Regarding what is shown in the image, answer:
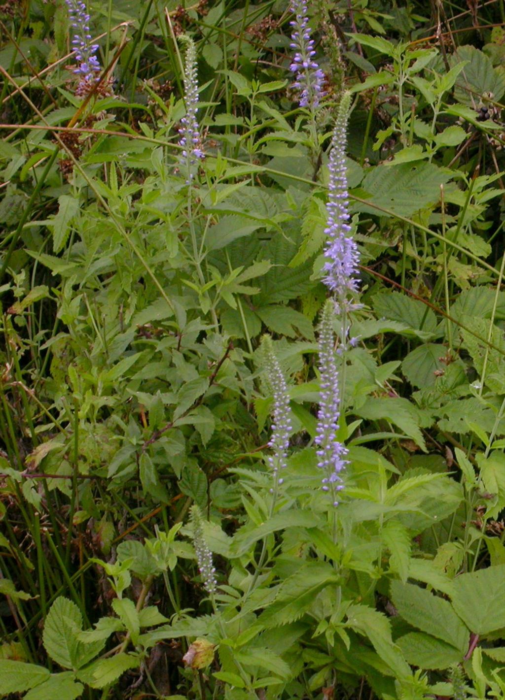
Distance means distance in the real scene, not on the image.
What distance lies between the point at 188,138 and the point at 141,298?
49 centimetres

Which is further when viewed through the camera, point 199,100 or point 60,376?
point 199,100

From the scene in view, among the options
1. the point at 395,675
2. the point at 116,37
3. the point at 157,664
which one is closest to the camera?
the point at 395,675

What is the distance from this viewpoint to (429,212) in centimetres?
293

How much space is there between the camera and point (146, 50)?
370 centimetres

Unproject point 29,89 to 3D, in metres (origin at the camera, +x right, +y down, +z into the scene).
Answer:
(-0.92, -1.07, 3.32)

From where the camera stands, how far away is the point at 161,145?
2.48m

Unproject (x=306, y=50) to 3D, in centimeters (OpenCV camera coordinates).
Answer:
(18, -99, 266)

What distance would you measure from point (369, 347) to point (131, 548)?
1.13 metres

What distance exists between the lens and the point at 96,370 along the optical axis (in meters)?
2.24

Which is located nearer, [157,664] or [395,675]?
[395,675]

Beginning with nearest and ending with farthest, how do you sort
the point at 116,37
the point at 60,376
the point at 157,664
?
the point at 157,664 < the point at 60,376 < the point at 116,37

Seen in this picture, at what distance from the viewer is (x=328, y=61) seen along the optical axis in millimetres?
3334

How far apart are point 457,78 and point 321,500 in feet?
8.05

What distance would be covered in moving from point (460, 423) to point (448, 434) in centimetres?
32

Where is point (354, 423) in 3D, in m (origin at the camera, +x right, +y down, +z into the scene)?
(0.22, 0.16, 1.72)

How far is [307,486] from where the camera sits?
5.63 feet

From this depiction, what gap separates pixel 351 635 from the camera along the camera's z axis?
1.80 m

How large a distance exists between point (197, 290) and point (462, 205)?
106cm

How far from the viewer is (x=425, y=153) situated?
109 inches

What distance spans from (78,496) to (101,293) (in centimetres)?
64

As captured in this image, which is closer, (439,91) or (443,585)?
(443,585)

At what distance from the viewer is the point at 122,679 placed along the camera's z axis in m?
2.24
